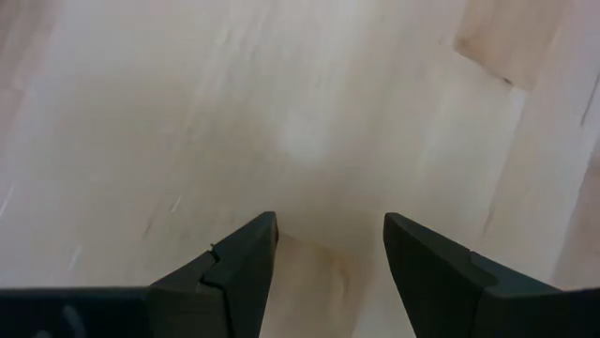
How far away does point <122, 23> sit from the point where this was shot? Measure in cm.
roughly 9.5 centimetres
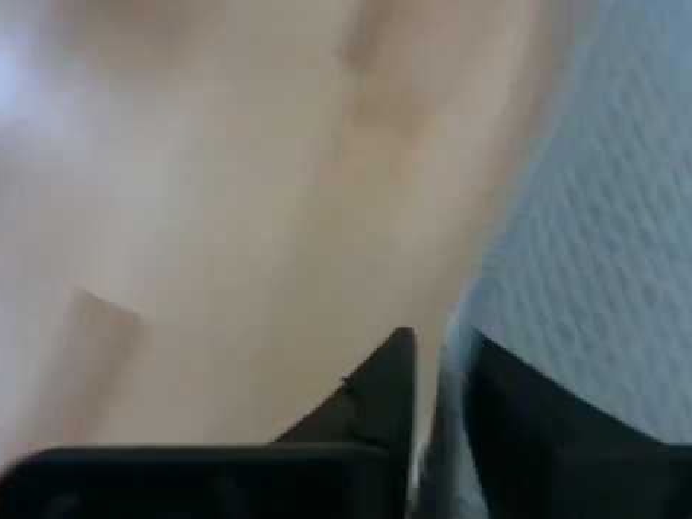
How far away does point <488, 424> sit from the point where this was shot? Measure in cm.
roughly 7.8 centimetres
